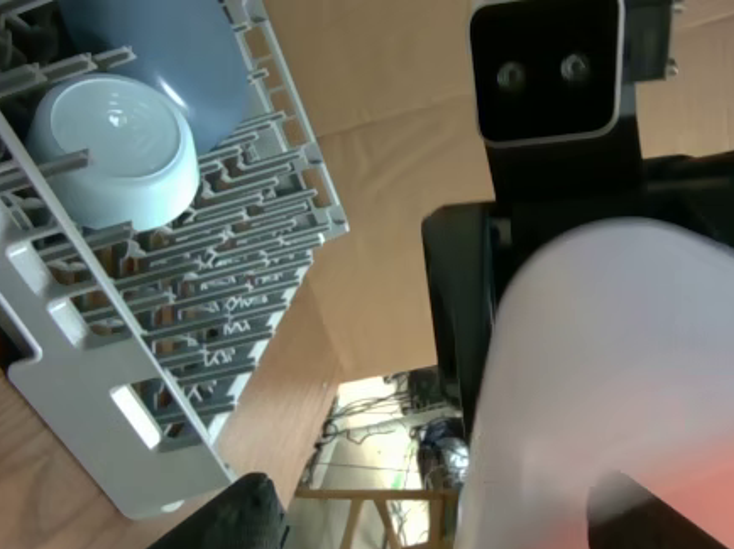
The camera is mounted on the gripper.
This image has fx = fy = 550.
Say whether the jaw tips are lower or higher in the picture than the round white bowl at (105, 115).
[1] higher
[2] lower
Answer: 2
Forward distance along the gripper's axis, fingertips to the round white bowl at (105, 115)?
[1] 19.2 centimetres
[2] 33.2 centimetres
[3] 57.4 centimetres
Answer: 2
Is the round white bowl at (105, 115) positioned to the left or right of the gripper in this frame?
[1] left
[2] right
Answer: 1
